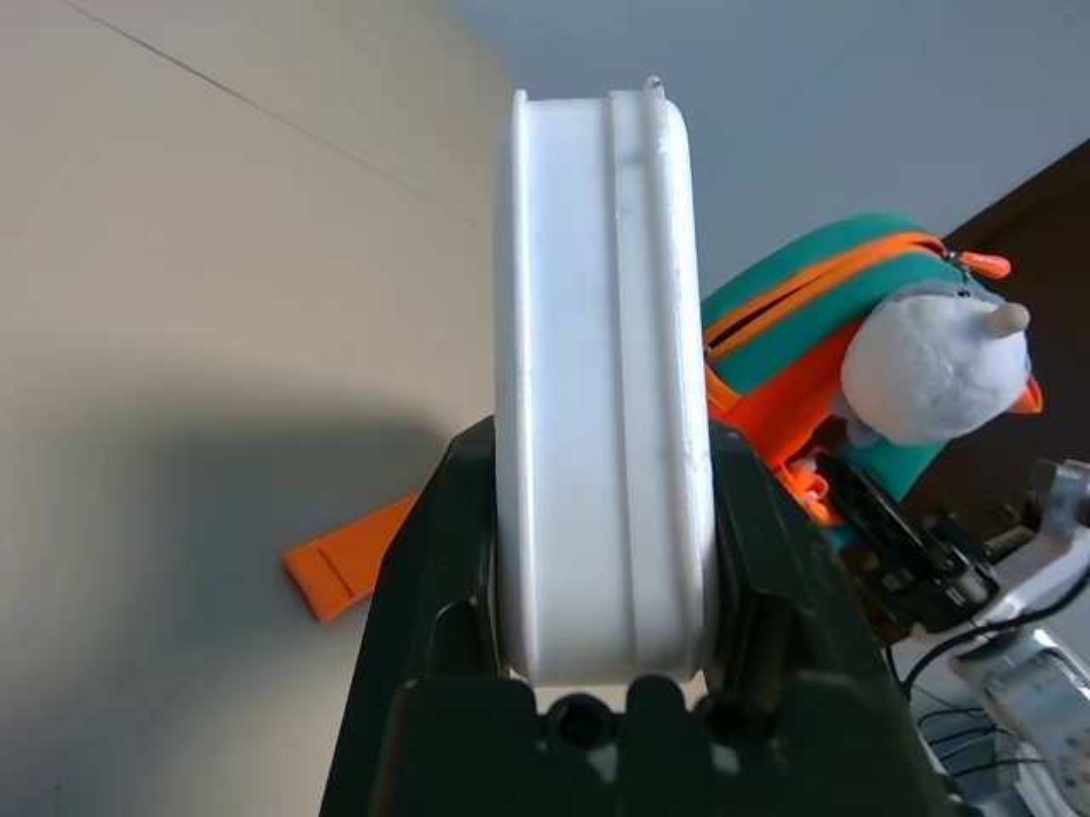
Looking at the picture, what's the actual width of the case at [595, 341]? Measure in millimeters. About 28 mm.
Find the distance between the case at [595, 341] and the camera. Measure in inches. About 3.6 in.
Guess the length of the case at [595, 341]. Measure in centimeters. About 8.1 cm.
